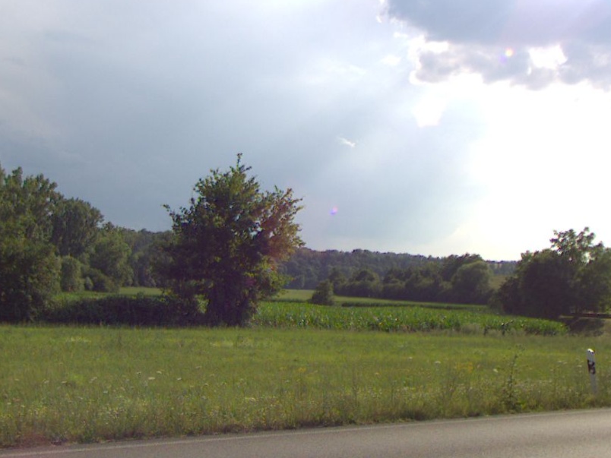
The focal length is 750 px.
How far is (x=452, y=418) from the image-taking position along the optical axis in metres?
11.2

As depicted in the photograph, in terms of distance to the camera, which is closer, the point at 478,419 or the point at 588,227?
the point at 478,419

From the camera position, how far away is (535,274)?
254 feet

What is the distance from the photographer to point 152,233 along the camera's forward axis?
141ft

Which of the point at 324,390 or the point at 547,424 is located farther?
the point at 324,390

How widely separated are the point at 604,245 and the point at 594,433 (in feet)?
254

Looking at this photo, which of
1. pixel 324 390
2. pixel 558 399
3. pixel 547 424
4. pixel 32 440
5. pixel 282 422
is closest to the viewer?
pixel 32 440

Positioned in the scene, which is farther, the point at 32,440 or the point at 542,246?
the point at 542,246

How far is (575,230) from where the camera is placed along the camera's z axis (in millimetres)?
82595

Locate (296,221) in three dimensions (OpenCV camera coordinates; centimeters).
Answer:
(-64, -39, 4314)

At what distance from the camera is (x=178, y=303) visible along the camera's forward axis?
40748mm

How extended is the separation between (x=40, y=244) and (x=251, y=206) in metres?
11.8

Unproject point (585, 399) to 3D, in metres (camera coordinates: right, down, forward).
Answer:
(5.26, 3.14, 14.84)

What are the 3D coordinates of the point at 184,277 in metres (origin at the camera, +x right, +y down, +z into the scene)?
(-6.79, 2.54, 41.18)

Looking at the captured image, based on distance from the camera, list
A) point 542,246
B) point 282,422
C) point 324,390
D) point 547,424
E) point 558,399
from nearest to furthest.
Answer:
1. point 282,422
2. point 547,424
3. point 324,390
4. point 558,399
5. point 542,246

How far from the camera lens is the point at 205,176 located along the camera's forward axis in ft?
139

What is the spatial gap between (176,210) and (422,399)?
107ft

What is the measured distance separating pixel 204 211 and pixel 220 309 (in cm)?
538

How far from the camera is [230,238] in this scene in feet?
147

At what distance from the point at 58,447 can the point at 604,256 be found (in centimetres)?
7950

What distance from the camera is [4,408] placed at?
8.78 m

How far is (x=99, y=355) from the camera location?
15.8 m

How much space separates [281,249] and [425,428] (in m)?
33.2
